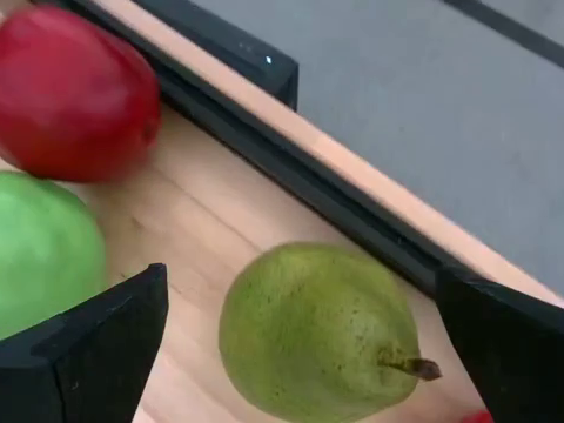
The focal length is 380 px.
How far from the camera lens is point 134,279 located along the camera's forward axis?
3.65 inches

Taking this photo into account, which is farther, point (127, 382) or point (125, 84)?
point (125, 84)

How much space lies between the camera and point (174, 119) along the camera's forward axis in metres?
0.224

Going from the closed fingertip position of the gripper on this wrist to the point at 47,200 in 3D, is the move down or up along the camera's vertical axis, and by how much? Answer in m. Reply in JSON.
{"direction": "up", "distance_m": 0.024}

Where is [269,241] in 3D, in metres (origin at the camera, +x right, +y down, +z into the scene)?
(-0.007, 0.016, 0.205)

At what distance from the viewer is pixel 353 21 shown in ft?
4.062

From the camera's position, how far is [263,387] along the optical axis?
0.423 feet

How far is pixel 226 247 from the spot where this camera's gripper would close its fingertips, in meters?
0.103

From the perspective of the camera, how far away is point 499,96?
1163 millimetres

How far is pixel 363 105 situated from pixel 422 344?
41.52 inches

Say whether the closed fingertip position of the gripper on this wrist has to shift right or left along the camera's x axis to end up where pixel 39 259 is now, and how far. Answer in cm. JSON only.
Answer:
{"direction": "left", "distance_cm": 10.1}

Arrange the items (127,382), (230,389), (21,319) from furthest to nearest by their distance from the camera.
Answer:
1. (230,389)
2. (21,319)
3. (127,382)

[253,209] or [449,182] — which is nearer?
[253,209]

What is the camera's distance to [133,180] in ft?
0.706

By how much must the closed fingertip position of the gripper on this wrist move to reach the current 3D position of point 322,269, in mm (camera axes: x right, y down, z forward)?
(5, 0, 16)

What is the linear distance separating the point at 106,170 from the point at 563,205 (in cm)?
124.9

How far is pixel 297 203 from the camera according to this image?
0.209 m

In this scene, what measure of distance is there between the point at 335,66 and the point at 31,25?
1132 millimetres

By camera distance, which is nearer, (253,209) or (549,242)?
(253,209)

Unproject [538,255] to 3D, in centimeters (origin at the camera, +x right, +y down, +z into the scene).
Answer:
(69.3, 11.9, 103.4)

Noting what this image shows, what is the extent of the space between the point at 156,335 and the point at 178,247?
0.376 feet

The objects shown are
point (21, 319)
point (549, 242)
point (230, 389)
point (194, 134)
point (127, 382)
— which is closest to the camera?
point (127, 382)

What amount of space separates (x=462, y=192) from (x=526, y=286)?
3.193ft

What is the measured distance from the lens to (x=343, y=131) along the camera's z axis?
44.53 inches

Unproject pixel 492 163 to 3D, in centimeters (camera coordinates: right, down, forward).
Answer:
(60.8, -13.7, 110.6)

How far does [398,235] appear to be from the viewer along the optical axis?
185mm

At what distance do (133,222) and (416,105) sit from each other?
1.115 m
